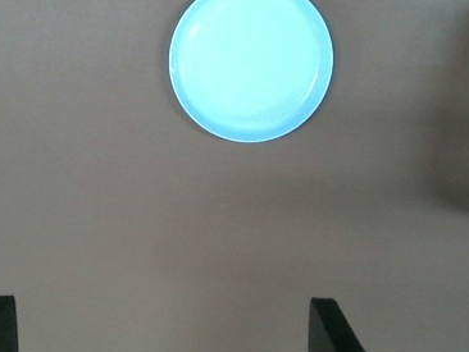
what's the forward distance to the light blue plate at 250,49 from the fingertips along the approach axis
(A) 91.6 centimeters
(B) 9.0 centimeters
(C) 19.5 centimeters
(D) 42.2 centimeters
(D)

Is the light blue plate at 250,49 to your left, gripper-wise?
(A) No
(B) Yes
(A)

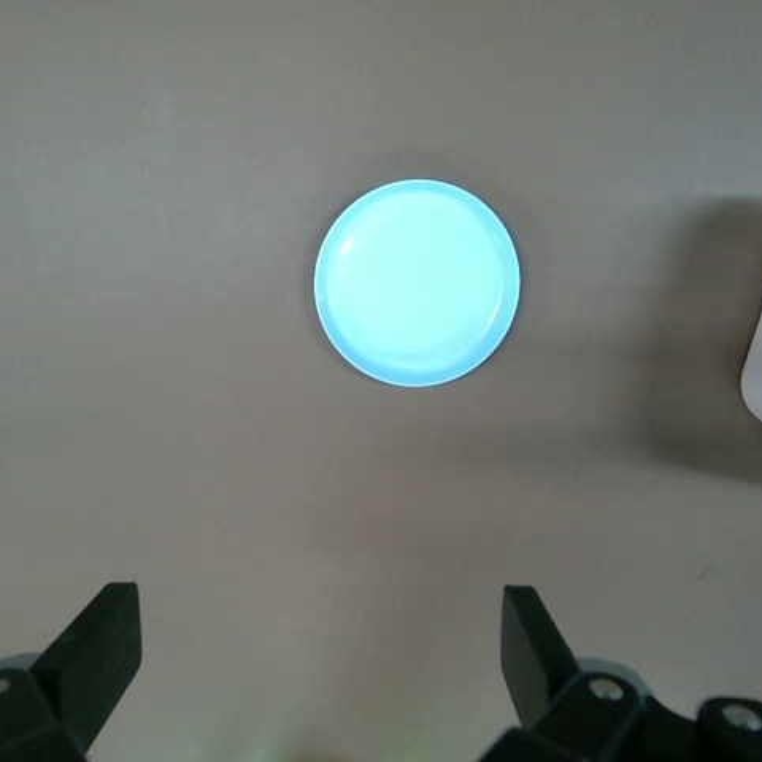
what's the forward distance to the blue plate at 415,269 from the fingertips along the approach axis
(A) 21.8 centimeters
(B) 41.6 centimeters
(B)

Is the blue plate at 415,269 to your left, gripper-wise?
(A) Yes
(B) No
(B)

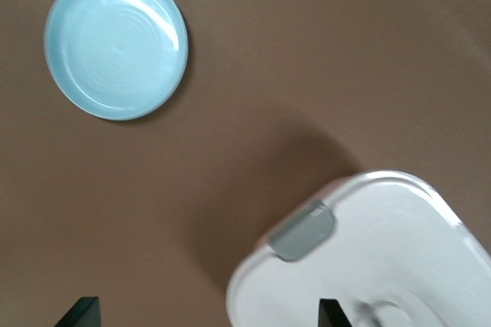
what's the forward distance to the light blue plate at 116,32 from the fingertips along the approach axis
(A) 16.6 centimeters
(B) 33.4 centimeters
(B)

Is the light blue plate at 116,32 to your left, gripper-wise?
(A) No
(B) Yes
(B)

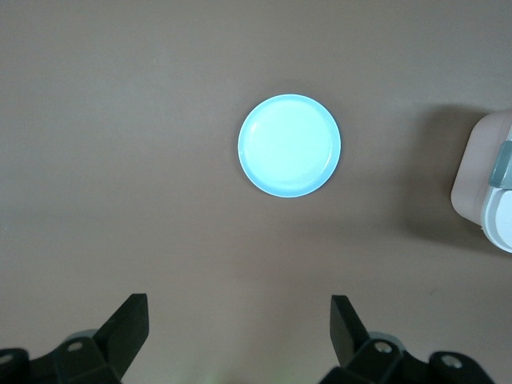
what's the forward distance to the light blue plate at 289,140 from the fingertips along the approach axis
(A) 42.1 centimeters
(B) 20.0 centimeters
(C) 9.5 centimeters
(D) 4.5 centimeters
(A)

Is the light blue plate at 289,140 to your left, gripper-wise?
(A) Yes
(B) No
(B)

